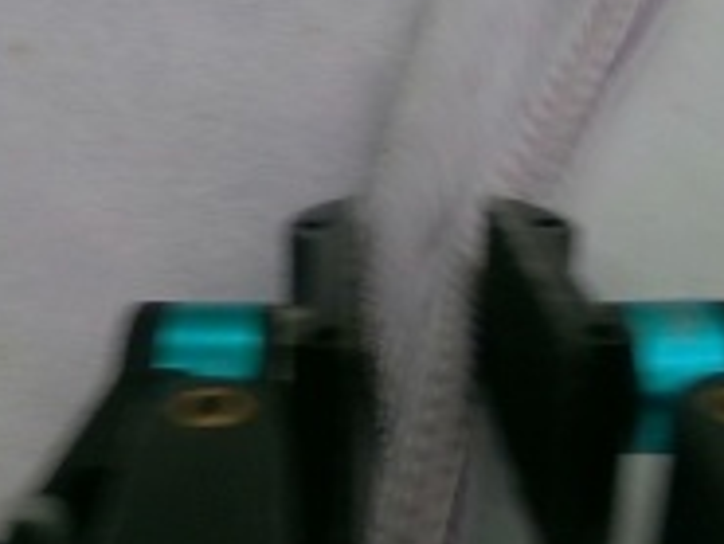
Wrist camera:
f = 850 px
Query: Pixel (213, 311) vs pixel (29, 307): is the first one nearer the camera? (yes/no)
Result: Yes.
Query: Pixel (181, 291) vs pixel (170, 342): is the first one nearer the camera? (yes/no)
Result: No.
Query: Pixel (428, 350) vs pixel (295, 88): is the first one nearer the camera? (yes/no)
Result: Yes.
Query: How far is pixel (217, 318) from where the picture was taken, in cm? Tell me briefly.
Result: Approximately 8.1 cm.
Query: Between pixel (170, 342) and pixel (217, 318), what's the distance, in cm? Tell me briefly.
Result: roughly 0.5 cm
